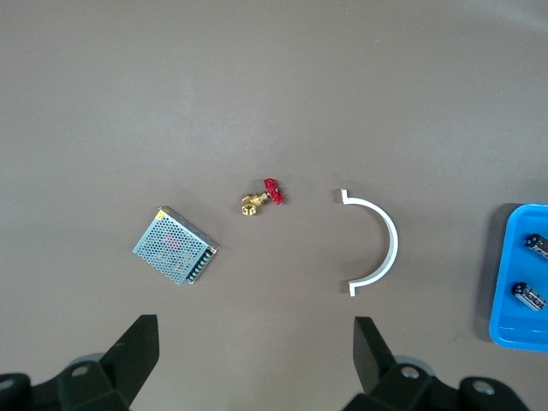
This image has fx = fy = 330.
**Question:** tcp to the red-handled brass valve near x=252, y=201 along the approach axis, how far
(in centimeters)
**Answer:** 43.3cm or so.

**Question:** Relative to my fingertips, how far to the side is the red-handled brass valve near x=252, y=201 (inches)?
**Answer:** Something like 1.3in left.

